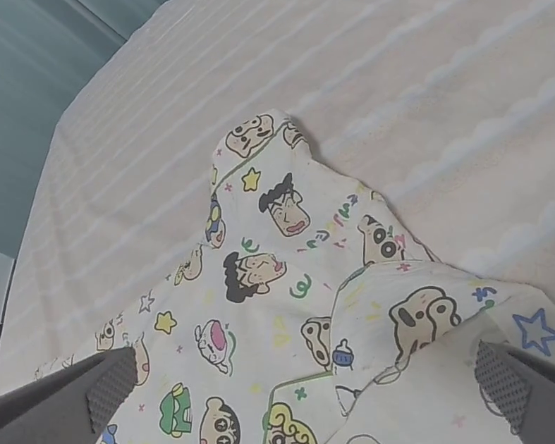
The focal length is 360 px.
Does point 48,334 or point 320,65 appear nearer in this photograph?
point 320,65

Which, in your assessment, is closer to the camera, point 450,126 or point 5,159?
point 450,126

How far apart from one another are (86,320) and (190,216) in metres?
0.228

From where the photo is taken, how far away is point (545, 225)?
186 mm

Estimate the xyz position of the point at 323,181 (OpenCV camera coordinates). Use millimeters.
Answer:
(38, -33, 296)

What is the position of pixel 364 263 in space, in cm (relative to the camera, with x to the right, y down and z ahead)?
(6.1, 3.0, 25.4)

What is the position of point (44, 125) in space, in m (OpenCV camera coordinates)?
(-1.137, -0.437, 1.562)

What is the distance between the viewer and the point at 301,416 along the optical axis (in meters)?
0.230

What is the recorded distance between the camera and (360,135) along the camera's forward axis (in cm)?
30.5

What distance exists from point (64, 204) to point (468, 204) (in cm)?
79.5

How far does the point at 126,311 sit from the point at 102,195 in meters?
0.283

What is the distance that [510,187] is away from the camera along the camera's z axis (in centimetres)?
20.8

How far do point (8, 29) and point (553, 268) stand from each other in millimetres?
1792

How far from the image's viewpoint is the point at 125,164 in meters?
0.612

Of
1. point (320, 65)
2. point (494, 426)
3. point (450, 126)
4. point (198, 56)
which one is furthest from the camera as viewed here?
point (198, 56)

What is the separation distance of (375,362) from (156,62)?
2.647ft

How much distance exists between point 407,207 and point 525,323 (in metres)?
0.111

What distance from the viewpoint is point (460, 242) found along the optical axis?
0.218 metres

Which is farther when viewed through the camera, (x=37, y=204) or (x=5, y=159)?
(x=5, y=159)

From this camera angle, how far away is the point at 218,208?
36.2cm

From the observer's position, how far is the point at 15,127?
1526 millimetres

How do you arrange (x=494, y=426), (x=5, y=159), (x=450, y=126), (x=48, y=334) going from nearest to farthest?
(x=494, y=426)
(x=450, y=126)
(x=48, y=334)
(x=5, y=159)

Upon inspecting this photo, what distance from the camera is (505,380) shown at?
0.085m
